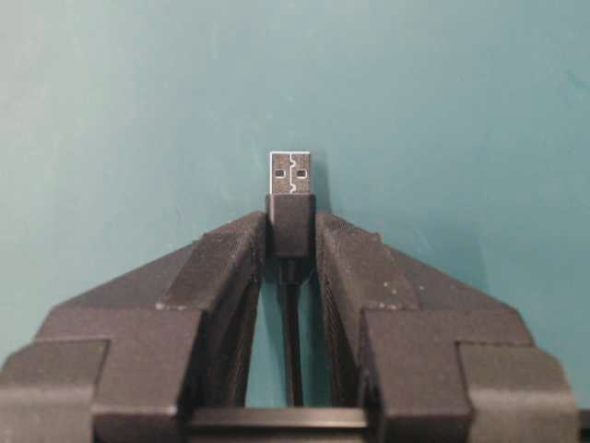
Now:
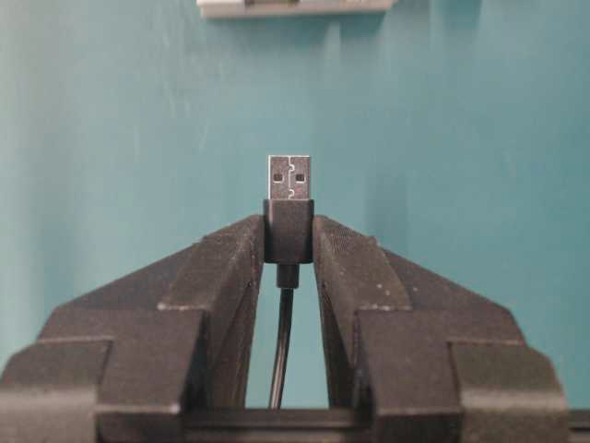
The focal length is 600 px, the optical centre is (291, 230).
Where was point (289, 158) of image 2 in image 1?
moved
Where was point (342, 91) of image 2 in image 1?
out of view
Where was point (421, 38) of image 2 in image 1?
out of view
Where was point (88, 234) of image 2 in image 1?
out of view
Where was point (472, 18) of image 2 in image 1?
out of view
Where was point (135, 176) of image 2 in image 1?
out of view
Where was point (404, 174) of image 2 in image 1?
out of view
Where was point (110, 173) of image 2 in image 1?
out of view
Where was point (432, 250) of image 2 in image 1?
out of view
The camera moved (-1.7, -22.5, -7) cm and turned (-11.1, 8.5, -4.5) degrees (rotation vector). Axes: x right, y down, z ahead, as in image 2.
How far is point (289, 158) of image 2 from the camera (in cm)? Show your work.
Match in image 1: it moved, so can't triangulate
Estimated depth ≈ 16.5 cm
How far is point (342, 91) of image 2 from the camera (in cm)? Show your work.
Match in image 1: out of view, so can't triangulate
Estimated depth ≈ 20.3 cm
